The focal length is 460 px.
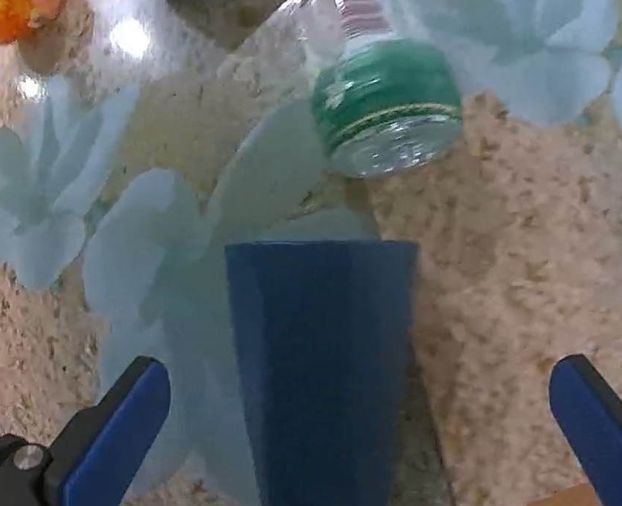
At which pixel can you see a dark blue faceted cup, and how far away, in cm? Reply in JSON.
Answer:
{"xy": [318, 382], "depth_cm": 15.0}

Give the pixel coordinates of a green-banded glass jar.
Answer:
(383,93)

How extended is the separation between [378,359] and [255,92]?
0.530ft

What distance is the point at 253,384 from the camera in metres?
0.159

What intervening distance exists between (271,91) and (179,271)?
109mm

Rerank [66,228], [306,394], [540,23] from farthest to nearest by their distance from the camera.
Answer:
[66,228] > [540,23] > [306,394]

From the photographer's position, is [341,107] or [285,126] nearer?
[341,107]

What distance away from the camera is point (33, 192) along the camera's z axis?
0.267 metres

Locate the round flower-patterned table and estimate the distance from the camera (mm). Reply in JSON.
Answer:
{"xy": [542, 242], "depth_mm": 199}

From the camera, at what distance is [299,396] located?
5.98 inches

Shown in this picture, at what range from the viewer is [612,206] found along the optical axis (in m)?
0.192

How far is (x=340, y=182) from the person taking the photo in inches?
8.77

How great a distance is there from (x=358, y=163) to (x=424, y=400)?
114 mm

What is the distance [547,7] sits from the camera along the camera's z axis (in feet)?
0.689

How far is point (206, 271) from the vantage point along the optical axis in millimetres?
233

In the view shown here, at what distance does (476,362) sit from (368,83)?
135 millimetres

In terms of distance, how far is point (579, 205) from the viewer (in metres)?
0.196

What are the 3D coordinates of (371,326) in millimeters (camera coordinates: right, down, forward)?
(20, 25, 150)

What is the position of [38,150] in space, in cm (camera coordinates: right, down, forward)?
(-19.3, -6.7, 27.1)

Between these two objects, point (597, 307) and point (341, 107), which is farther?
point (597, 307)
